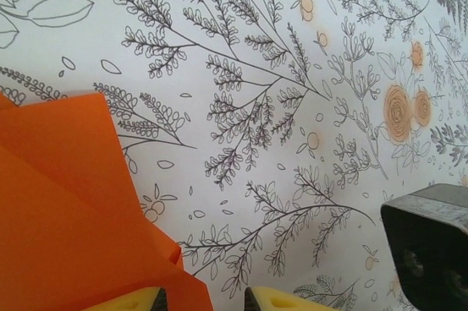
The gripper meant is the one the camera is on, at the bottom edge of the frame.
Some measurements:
> Sideways and up-down adjustment to point the claw at the dark grey block @ (434, 256)? Say it as you would aloud.
Right by sixty-nine millimetres / up by eight millimetres.
> depth from camera for the dark grey block @ (434, 256)
Say it as you would aloud.
Ninety-eight millimetres.
